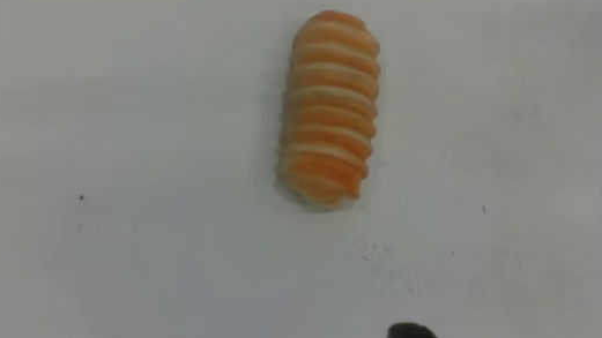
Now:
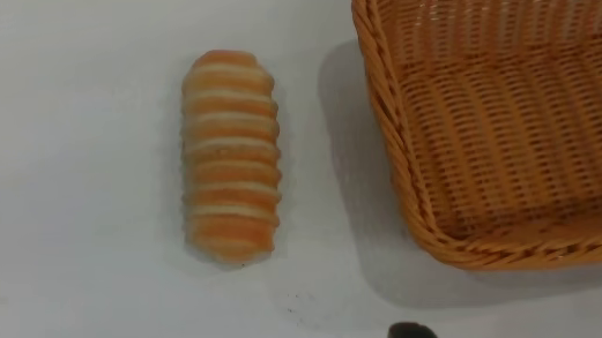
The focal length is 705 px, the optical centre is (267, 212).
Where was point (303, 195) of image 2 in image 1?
[391, 157]
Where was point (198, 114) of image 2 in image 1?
[306, 63]
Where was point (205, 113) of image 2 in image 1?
[313, 62]
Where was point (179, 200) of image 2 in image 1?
[274, 144]
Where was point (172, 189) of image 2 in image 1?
[269, 134]
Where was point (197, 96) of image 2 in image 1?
[307, 47]
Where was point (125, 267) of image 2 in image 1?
[217, 196]
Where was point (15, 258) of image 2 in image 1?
[120, 173]
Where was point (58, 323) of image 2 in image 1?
[150, 235]
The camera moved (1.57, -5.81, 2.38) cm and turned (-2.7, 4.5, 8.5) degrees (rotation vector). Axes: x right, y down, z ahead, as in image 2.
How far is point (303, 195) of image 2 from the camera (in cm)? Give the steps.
Match in image 1: (391, 157)
Lens distortion: small
With the camera's turn undone = (391, 157) rotated by (2.7, -4.5, -8.5) degrees = (323, 111)
Disparity in y = 111 − 195 = -84 px
Pixels from centre = 111 − 212 = -101 px
Depth = (focal length × move down − pixels from centre × move ahead) / disparity = (705 × (-5.81) − (-101) × 2.38) / (-84) = (-4096.05 − (-240.38)) / (-84) = -3855.67 / (-84) = 45.9 cm
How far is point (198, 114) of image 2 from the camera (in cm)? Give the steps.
Match in image 1: (306, 63)
Lens distortion: small
With the camera's turn undone = (306, 63) rotated by (2.7, -4.5, -8.5) degrees = (226, 28)
Disparity in y = 28 − 114 = -86 px
Pixels from centre = 28 − 212 = -184 px
Depth = (focal length × move down − pixels from centre × move ahead) / disparity = (705 × (-5.81) − (-184) × 2.38) / (-86) = (-4096.05 − (-437.92)) / (-86) = -3658.13 / (-86) = 42.5 cm
